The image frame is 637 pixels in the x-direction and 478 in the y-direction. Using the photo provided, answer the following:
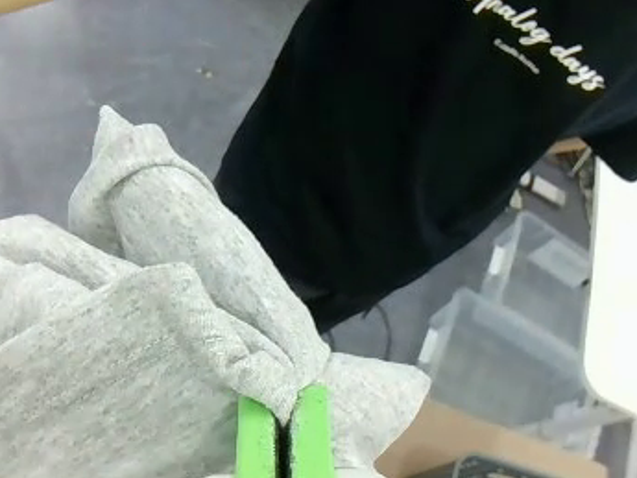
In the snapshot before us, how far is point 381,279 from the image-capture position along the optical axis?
2.780ft

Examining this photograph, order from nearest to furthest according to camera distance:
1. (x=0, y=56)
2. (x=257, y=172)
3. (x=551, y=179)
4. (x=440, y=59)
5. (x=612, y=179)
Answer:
1. (x=440, y=59)
2. (x=257, y=172)
3. (x=612, y=179)
4. (x=0, y=56)
5. (x=551, y=179)

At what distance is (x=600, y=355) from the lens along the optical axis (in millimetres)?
947

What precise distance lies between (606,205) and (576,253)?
1008 millimetres

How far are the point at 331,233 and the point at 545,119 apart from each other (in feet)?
0.994

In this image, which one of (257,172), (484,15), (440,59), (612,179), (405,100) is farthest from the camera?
(612,179)

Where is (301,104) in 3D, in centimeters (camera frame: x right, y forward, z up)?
(-1.7, 68.9, 14.0)

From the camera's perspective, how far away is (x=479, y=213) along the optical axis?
70.0 cm

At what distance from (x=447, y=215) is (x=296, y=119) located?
0.623 feet

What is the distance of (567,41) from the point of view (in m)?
0.509

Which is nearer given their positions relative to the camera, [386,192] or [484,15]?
[484,15]

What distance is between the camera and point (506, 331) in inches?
73.17

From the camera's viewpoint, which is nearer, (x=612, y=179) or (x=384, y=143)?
(x=384, y=143)

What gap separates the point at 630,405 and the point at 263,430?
3.189ft

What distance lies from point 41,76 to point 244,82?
0.605 m

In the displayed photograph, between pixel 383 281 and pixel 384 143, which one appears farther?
pixel 383 281

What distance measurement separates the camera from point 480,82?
0.560 meters

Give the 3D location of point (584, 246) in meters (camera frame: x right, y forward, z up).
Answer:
(0.949, 2.272, -0.021)

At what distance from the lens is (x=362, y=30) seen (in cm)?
58.6

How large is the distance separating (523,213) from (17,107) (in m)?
1.519

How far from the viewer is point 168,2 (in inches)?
79.07

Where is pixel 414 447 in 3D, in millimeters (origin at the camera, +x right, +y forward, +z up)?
(115, 769, -248)

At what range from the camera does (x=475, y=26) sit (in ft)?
1.735
